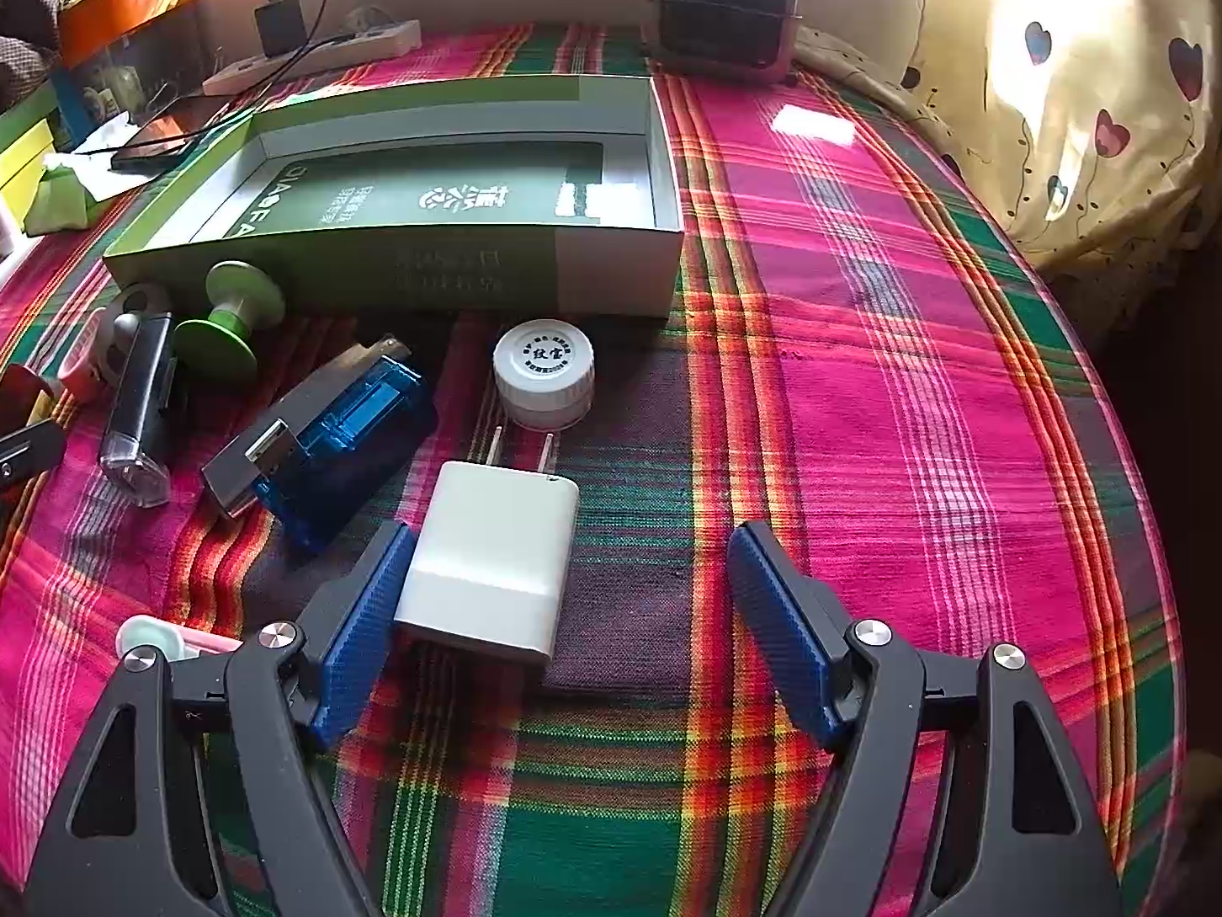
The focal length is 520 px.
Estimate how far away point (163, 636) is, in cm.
8.1
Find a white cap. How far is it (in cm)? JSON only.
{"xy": [545, 370], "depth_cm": 13.3}
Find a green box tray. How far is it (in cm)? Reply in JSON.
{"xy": [438, 202], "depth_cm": 21.4}
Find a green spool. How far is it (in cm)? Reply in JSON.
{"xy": [232, 320], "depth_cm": 14.2}
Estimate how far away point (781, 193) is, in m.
0.23
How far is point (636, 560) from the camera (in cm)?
11.9
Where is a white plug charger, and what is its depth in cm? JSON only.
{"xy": [493, 564], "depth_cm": 10.0}
